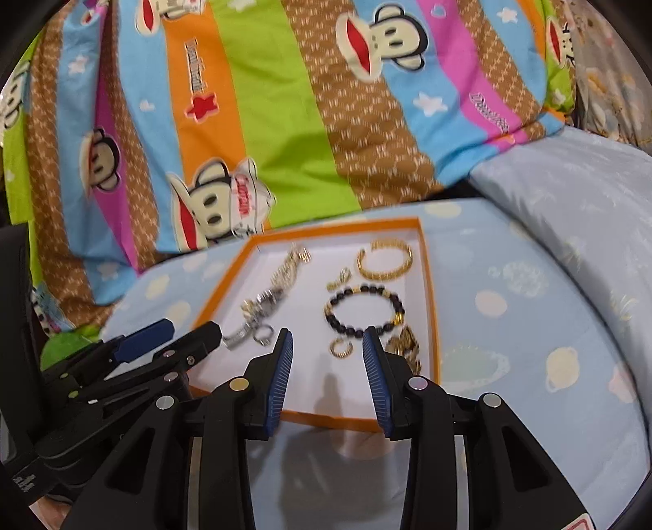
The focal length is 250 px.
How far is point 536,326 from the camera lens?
0.150 m

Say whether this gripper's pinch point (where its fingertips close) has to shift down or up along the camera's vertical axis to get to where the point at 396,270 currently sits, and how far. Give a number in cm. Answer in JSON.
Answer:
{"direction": "up", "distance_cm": 4.0}

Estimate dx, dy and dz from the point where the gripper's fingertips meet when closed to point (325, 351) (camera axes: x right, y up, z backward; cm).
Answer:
(-0.3, -2.4, -6.6)

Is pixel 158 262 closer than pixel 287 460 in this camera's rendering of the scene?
No

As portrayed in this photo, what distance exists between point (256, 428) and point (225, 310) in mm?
209

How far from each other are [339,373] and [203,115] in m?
0.493

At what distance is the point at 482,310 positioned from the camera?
18.0cm

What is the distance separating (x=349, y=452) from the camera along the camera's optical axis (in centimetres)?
13.0

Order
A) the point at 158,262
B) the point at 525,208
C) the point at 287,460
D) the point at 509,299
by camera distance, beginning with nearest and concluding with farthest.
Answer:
1. the point at 287,460
2. the point at 509,299
3. the point at 525,208
4. the point at 158,262

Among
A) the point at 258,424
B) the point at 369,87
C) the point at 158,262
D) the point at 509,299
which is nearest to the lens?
the point at 258,424

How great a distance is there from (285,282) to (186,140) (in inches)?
14.35

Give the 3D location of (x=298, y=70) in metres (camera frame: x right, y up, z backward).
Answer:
(-0.054, 0.383, -0.356)

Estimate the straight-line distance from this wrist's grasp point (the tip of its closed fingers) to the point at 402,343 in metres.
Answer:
0.065

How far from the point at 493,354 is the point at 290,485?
0.167m

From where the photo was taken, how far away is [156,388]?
7.4cm

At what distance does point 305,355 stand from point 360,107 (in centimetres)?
39.8

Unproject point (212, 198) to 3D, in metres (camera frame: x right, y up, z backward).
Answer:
(-0.205, 0.137, -0.405)

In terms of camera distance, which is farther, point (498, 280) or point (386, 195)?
point (386, 195)

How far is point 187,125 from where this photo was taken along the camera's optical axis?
370 mm

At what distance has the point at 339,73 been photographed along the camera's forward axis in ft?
1.169

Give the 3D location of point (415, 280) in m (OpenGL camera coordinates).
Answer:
(0.082, -0.005, -0.225)

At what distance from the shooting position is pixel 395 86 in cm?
36.2

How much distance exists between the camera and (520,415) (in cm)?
10.9

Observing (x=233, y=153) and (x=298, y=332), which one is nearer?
(x=298, y=332)

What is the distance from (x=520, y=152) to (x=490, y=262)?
0.903 ft

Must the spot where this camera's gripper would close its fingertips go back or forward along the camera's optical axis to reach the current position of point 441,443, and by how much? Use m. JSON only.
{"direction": "back", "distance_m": 0.078}

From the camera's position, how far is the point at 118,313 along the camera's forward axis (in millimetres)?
323
